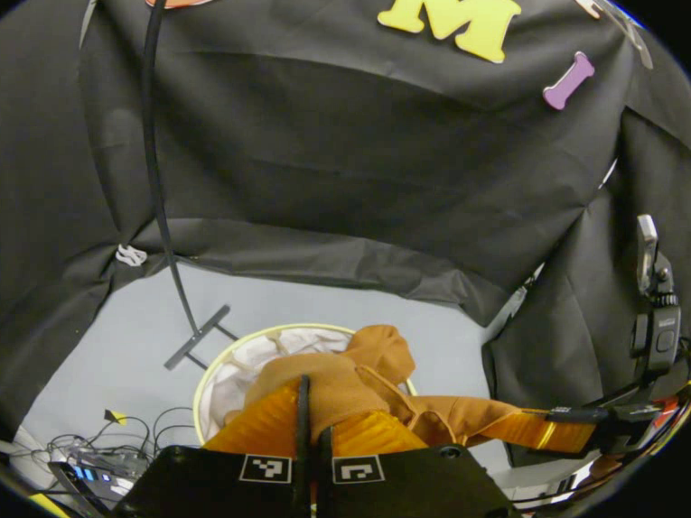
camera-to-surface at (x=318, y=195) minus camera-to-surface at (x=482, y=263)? -0.183 meters
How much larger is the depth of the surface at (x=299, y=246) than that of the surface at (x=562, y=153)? 0.392 meters
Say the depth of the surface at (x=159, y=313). 0.882 meters
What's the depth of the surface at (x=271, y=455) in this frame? 0.072 meters
